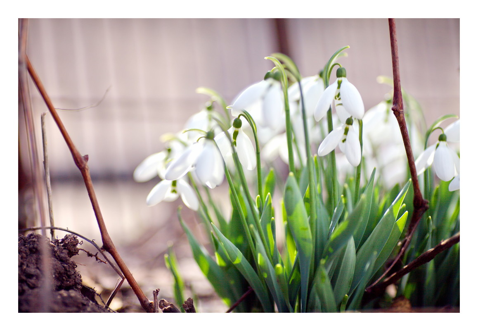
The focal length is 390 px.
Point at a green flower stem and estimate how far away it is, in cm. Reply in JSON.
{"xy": [310, 174], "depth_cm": 21.2}
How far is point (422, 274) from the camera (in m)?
0.258
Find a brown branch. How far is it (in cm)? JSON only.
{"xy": [410, 155], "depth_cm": 23.4}
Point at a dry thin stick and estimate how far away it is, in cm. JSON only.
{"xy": [35, 164], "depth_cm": 23.1}
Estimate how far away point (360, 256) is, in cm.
22.7
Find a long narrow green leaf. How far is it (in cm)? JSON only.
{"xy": [299, 233], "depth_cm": 20.9}
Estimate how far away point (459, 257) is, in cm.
26.3
